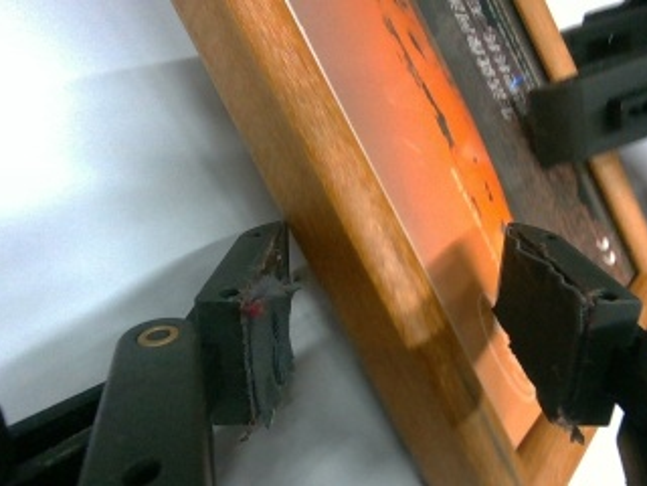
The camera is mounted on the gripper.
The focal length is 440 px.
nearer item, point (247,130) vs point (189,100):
Point (247,130)
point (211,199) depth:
12 cm
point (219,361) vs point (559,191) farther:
Point (559,191)
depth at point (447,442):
9 cm
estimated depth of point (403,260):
9 cm
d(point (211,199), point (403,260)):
6 cm
